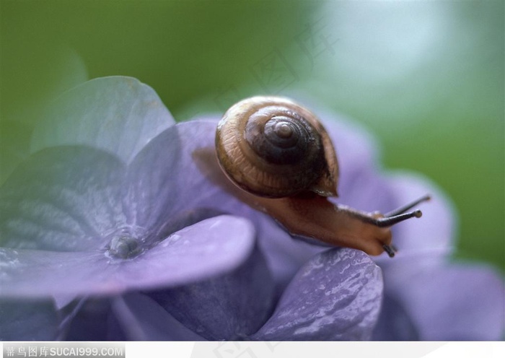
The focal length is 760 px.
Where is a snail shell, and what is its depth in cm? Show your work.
Location: (276, 149)
Endpoints: (218, 124), (337, 176)
Apparent size = sqrt((337 - 218)^2 + (176 - 124)^2) = 130 px
Actual size ≈ 1.5 cm
Distance = focal length * actual size / apparent size = 760 * 1.5 / 130 = 8.8 cm
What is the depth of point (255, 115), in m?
0.088
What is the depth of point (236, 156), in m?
0.088
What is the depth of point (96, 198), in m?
0.080
